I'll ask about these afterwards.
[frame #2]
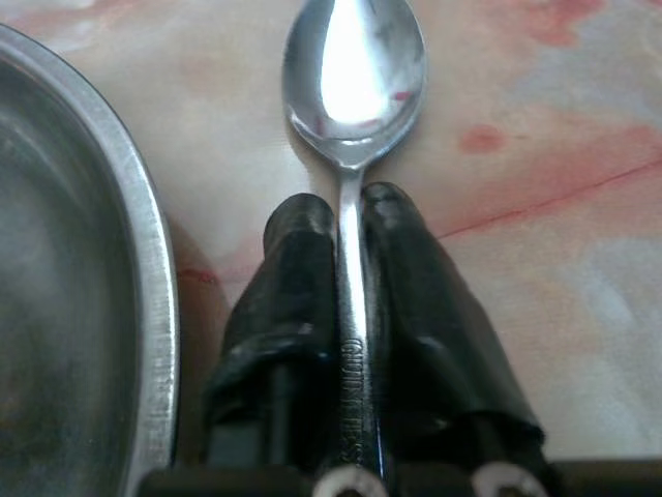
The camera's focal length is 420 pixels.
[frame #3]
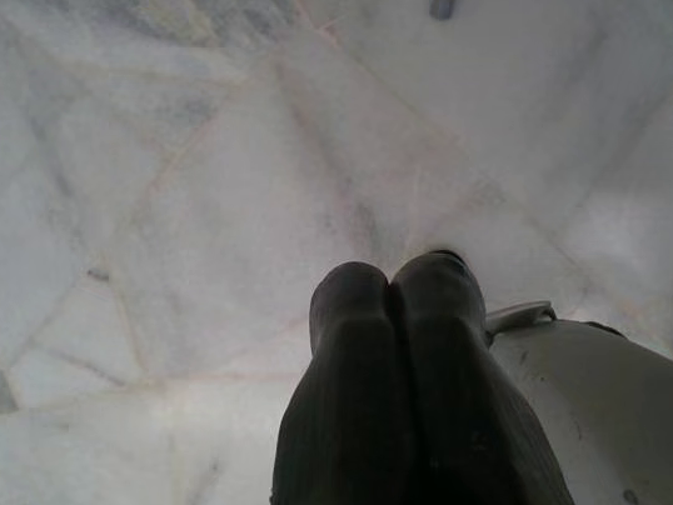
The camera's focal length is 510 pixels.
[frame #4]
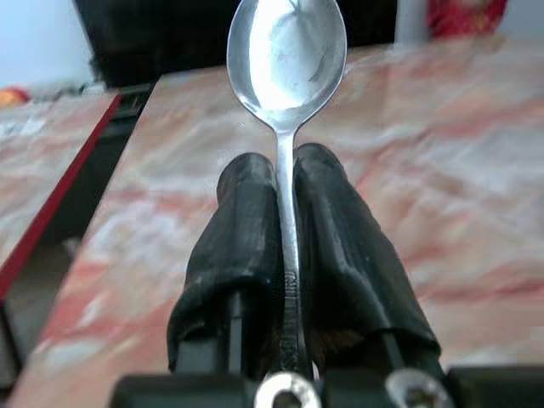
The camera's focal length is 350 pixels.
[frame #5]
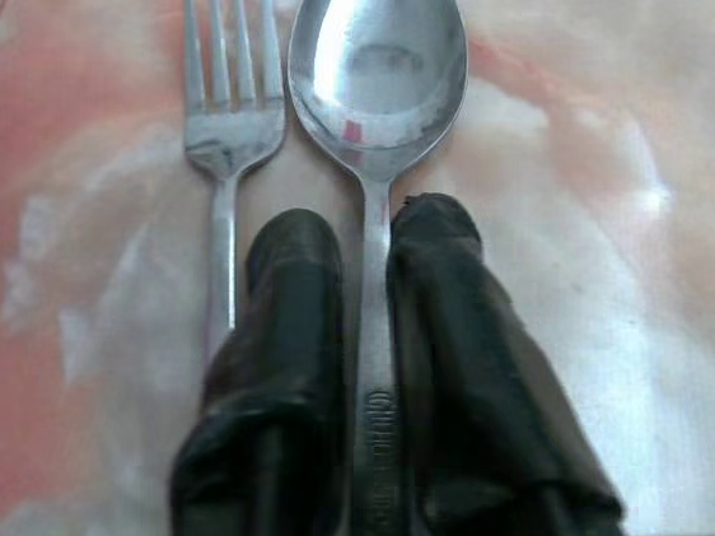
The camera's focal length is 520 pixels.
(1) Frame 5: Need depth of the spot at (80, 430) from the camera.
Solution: Along the camera's viewing axis, the spot at (80, 430) is 91 mm out.
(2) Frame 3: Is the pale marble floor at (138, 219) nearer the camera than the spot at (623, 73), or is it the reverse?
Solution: Checking the pale marble floor at (138, 219) against the spot at (623, 73), the one with less depth is the spot at (623, 73).
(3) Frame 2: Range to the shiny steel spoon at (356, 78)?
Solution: Relative to the camera, the shiny steel spoon at (356, 78) sits at a depth of 119 mm.
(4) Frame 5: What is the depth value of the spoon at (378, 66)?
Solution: The spoon at (378, 66) sits 121 mm from the camera.
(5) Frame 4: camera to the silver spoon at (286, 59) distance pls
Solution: The silver spoon at (286, 59) lies at roughly 118 mm from the camera.
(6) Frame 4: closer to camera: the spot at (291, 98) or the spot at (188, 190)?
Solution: In the depth comparison of the spot at (291, 98) and the spot at (188, 190), the closer one is the spot at (291, 98).
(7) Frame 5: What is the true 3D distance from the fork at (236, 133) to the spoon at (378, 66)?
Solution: Measured point to point, the fork at (236, 133) and the spoon at (378, 66) are 37 mm apart.
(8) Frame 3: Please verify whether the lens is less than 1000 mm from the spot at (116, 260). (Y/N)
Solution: Y
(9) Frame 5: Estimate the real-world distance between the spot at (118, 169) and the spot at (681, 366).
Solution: The 3D distance between the spot at (118, 169) and the spot at (681, 366) comes to 119 mm.
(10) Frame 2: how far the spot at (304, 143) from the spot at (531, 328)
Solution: Between the spot at (304, 143) and the spot at (531, 328), the distance is 77 mm.
